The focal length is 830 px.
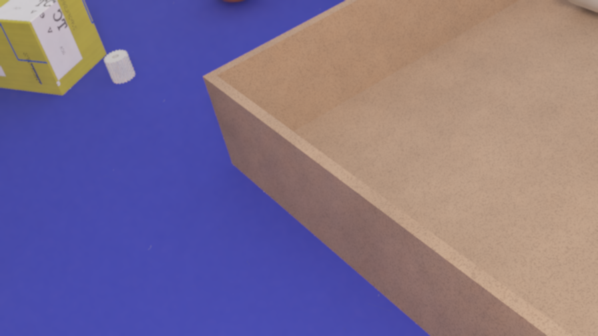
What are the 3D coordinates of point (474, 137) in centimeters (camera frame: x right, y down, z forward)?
(11.6, -2.0, 54.9)

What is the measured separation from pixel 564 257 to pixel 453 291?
10.2cm

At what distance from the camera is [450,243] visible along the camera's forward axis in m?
0.48

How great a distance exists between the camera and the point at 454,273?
374 millimetres

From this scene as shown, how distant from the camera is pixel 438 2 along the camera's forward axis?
24.49 inches

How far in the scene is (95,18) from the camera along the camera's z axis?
0.82 meters

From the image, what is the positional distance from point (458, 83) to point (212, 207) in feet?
0.66

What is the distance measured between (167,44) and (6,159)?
0.587ft

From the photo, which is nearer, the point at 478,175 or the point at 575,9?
the point at 478,175

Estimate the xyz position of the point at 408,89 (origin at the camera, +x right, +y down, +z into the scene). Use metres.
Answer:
(0.080, -0.057, 0.608)

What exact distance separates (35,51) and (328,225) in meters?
0.34

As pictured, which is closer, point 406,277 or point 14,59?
point 406,277

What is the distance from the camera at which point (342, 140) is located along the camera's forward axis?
57.8 centimetres

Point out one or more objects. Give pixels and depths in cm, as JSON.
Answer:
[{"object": "gear", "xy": [119, 67], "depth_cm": 70.1}]

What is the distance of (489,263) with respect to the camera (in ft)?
1.52

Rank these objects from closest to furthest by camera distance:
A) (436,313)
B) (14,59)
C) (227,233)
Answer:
(436,313)
(227,233)
(14,59)

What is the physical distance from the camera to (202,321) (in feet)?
1.57

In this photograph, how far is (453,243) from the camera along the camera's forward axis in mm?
480
